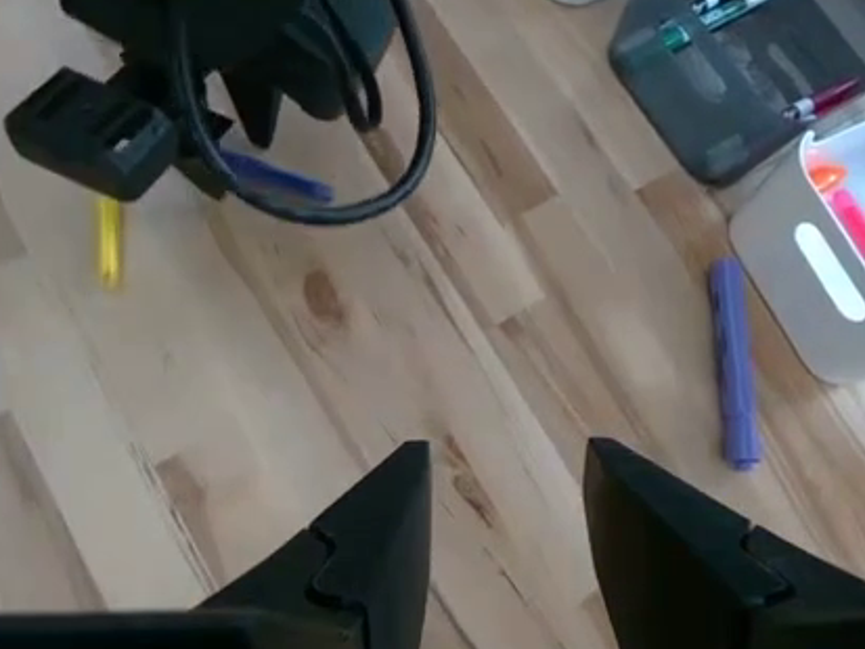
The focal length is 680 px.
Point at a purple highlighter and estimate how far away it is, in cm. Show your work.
Pixel: (723, 277)
Endpoints: (726, 258), (743, 469)
Apparent span = sqrt((743 - 726)^2 + (469 - 258)^2) = 212 px
True span ≈ 12.2 cm
Distance from the camera = focal length * true span / apparent span = 680 * 12.2 / 212 = 39.1 cm
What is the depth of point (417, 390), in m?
0.355
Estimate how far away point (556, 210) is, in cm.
40.1
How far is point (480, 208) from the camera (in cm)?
39.2
